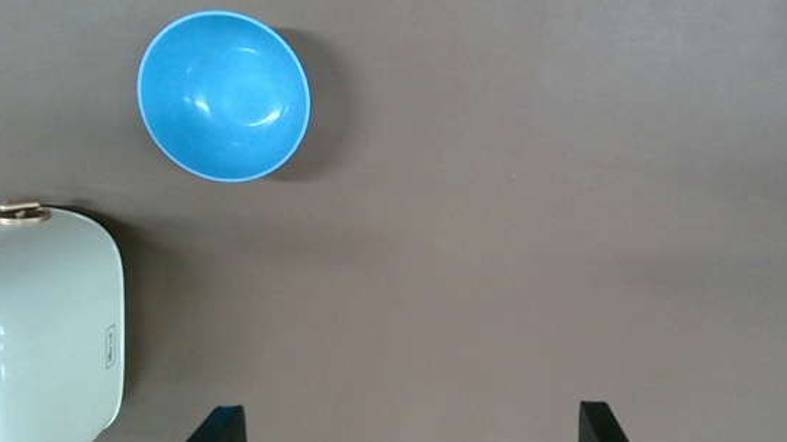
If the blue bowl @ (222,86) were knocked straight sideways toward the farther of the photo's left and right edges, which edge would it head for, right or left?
right

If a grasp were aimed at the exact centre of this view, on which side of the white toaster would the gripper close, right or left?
right

